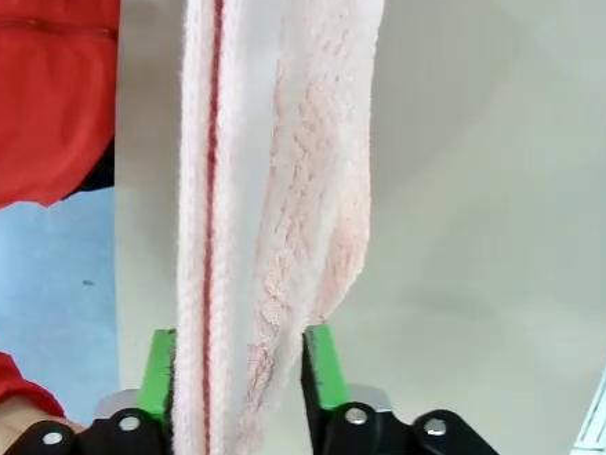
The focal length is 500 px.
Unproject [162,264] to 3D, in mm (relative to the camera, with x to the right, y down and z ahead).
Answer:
(-164, 43, 570)

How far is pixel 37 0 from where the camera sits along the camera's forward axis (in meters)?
0.389

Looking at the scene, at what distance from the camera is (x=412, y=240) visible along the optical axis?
50.3 cm

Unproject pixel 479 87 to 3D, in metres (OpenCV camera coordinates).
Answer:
(0.174, -0.134, 0.455)

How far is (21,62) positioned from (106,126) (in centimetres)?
17.7

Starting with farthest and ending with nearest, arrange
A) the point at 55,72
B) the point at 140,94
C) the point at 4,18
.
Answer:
the point at 140,94, the point at 55,72, the point at 4,18

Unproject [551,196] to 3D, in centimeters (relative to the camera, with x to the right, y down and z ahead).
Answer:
(25.1, -3.0, 46.3)

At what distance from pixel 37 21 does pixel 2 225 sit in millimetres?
1589

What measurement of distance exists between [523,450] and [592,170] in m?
0.334

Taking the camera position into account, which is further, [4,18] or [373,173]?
[373,173]

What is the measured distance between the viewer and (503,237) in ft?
1.583

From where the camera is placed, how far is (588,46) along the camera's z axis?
0.420 metres

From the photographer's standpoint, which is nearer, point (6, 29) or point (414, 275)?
point (6, 29)

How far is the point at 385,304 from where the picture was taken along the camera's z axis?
52.4cm

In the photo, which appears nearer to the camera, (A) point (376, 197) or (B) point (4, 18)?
(B) point (4, 18)

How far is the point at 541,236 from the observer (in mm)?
473

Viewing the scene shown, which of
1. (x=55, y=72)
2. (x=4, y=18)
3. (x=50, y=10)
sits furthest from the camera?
(x=55, y=72)

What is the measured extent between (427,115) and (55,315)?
5.563 feet

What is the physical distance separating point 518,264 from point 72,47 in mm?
513

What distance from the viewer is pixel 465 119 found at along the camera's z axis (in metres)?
0.465

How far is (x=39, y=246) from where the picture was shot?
5.466 feet

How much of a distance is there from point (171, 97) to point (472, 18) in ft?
1.068

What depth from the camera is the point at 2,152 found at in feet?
1.391
